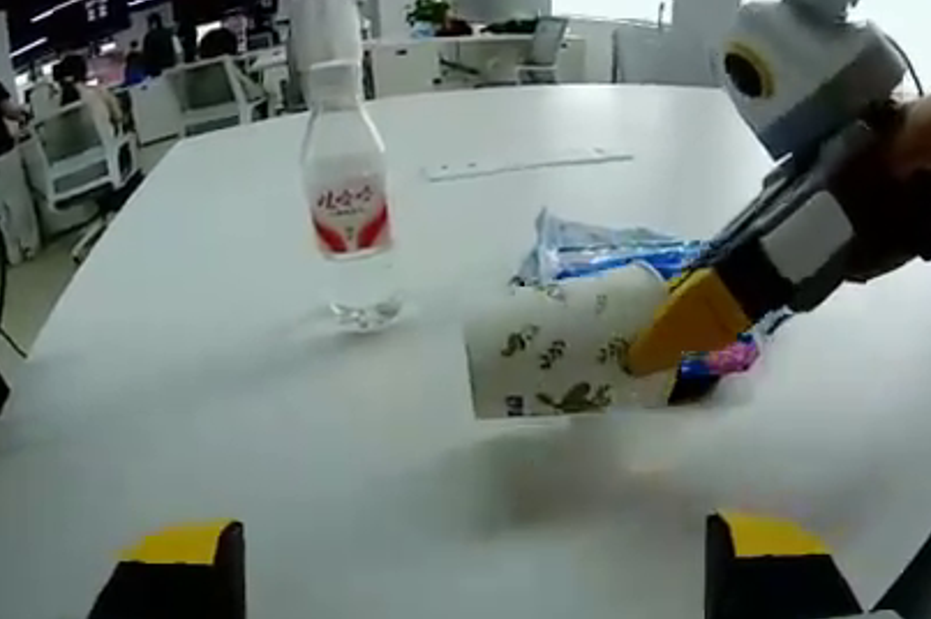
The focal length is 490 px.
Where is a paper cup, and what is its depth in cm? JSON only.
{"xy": [548, 349], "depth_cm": 18.3}
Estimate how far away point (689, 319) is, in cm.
15.9
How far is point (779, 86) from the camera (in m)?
0.152
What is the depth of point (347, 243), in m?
0.285
